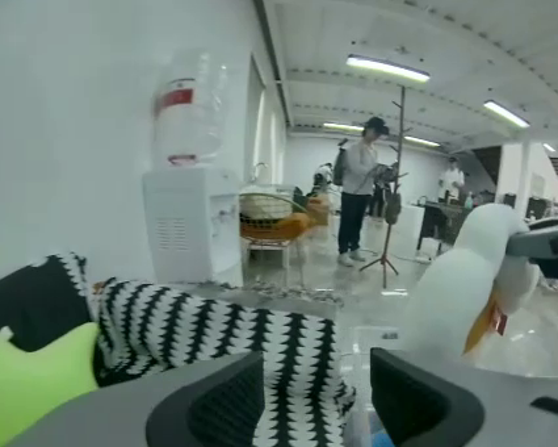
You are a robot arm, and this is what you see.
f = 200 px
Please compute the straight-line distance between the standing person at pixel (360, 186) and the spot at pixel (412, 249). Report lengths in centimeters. 153.8
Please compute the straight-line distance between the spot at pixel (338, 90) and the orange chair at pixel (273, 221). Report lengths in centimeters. 422.0
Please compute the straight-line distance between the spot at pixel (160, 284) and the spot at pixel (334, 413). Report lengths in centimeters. 48.0
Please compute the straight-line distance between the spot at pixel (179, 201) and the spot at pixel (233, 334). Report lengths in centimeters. 54.5
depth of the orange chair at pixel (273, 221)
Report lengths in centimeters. 115.9
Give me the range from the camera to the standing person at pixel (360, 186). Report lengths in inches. 76.3
